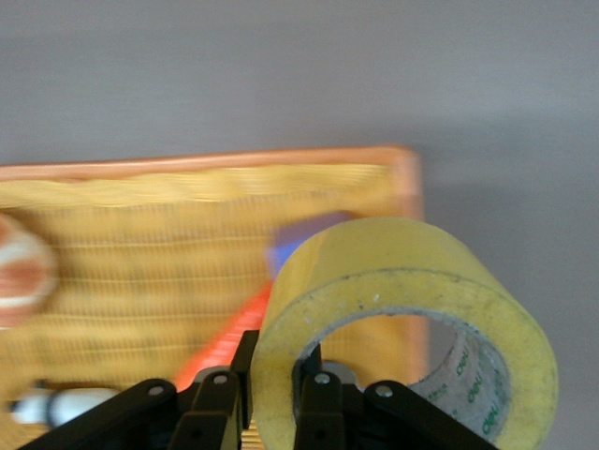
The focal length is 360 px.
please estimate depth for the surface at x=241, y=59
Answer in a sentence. The image puts the surface at x=241, y=59 at a depth of 28.4 cm.
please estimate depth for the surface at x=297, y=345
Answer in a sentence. The camera sees the surface at x=297, y=345 at a depth of 12.7 cm.
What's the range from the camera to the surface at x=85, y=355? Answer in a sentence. The surface at x=85, y=355 has a depth from the camera of 33.7 cm.
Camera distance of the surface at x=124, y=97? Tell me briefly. The surface at x=124, y=97 is at a depth of 28.9 cm.
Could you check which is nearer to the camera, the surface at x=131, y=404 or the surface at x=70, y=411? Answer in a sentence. Comparing the surface at x=131, y=404 and the surface at x=70, y=411, the smaller distance from the camera belongs to the surface at x=131, y=404.
